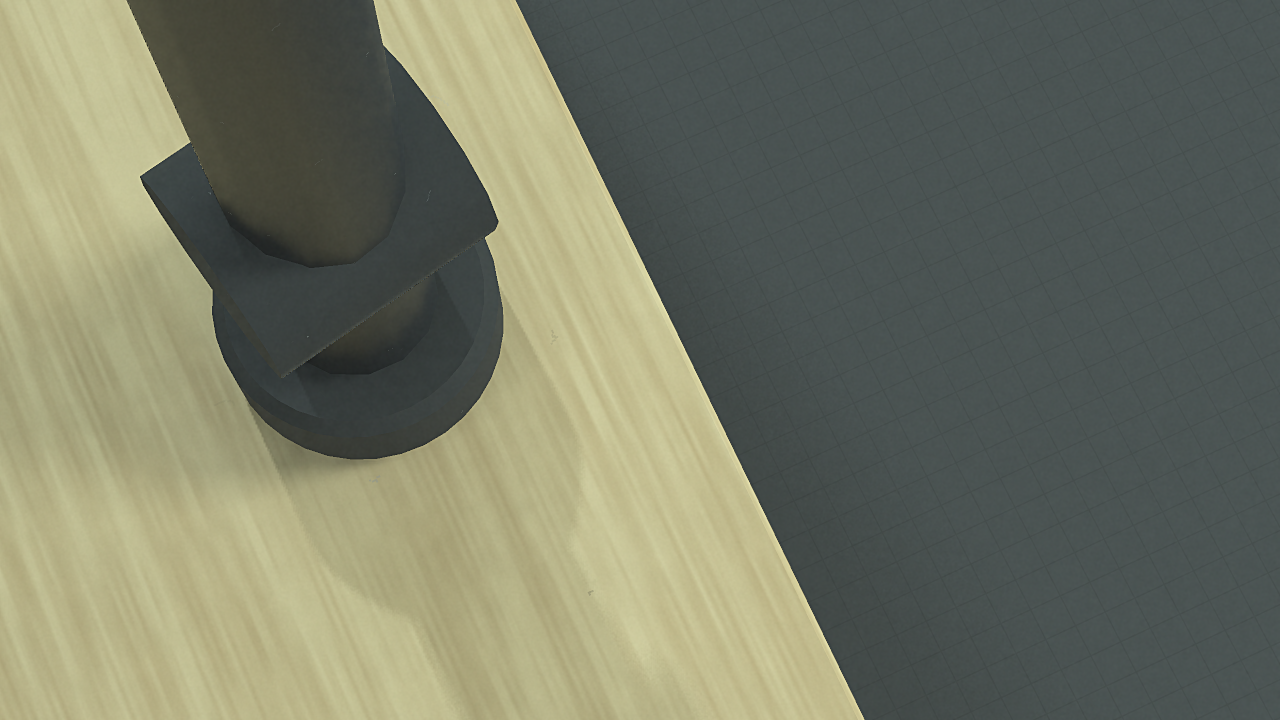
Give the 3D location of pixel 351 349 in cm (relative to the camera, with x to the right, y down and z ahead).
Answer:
(-8.2, -0.3, 76.2)

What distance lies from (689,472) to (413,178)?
0.547ft

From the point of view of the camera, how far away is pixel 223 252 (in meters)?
0.68

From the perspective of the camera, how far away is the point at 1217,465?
65.99 inches

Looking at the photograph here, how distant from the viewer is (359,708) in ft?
2.61

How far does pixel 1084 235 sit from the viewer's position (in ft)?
5.64

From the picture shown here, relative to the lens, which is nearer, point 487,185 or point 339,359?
point 339,359

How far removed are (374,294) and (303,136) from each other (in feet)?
0.38

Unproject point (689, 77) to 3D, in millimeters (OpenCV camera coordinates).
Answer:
(33, -186, 1750)

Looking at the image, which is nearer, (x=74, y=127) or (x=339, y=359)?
(x=339, y=359)

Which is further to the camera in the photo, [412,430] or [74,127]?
[74,127]

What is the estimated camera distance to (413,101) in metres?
0.69

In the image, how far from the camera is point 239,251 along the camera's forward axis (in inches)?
26.75

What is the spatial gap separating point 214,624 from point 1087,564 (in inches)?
37.39

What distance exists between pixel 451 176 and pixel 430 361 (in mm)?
107

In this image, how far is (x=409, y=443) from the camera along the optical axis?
805mm

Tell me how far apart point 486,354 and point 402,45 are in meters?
0.12

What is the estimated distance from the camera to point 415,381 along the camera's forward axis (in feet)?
2.58

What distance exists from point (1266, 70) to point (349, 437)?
3.623 feet

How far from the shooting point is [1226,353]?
1.70 metres

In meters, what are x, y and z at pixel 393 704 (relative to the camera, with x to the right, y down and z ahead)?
(-0.074, 0.103, 0.795)
